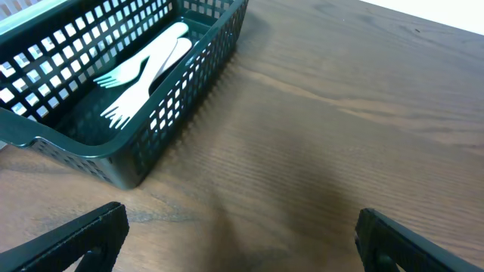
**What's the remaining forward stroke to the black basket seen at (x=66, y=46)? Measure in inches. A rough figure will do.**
6 inches

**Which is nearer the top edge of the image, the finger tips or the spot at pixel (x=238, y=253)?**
The finger tips

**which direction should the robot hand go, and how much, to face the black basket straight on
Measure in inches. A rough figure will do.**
Left 6 inches / up 2 inches

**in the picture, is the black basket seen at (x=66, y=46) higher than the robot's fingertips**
Yes

